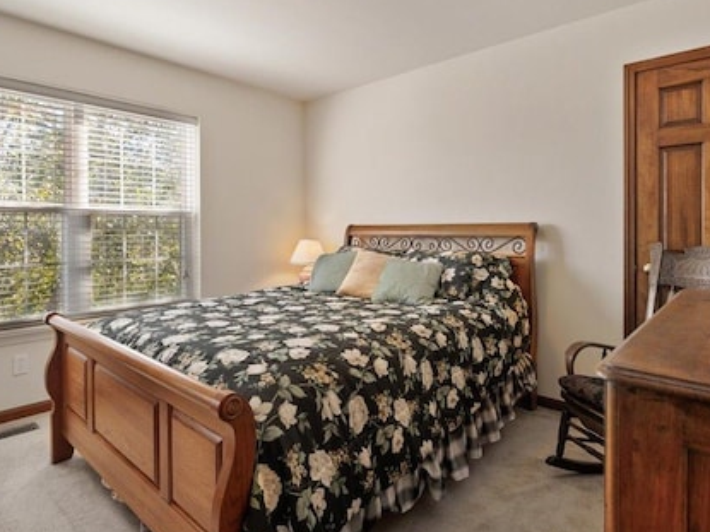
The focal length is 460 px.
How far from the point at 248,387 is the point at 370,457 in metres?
0.55

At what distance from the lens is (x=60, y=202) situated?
3136mm

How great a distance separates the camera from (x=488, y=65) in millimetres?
3266

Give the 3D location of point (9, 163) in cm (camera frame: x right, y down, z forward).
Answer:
(-222, -67, 290)

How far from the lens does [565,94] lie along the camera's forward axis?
2.92m

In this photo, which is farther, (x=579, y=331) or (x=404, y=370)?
(x=579, y=331)

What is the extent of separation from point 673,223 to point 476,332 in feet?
4.34

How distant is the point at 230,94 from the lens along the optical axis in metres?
3.99

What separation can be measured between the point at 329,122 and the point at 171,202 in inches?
67.2

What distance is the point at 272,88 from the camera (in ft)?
13.8

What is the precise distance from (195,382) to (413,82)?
315 cm

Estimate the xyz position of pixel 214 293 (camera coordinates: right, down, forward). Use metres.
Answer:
(-1.21, 0.22, 3.96)

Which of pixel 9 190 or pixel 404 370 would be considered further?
pixel 9 190

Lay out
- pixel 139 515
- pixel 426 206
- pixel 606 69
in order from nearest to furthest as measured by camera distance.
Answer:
pixel 139 515
pixel 606 69
pixel 426 206

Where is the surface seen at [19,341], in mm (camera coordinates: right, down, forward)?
(-2172, 476, 3019)

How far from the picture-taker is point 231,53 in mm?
3368

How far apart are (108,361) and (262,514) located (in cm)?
104

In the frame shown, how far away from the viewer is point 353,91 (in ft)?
13.8

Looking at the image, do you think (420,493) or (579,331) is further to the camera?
(579,331)

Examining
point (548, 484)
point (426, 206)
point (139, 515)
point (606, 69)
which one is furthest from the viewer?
point (426, 206)

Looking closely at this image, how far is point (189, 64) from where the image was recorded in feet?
11.8

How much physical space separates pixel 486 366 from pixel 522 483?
1.85 ft

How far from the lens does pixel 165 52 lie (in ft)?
11.0
